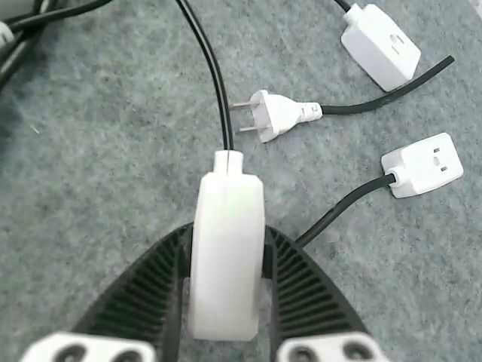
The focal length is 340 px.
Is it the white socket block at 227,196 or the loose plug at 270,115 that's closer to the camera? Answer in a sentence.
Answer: Of the white socket block at 227,196 and the loose plug at 270,115, the camera is closer to the white socket block.
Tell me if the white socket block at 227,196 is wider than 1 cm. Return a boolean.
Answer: True
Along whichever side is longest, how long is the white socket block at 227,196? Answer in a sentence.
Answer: Based on the photo, the length of the white socket block at 227,196 is estimated at 6.5 cm.
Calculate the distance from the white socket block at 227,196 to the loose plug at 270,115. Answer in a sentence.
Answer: From the white socket block at 227,196 to the loose plug at 270,115 it is 6.0 cm.
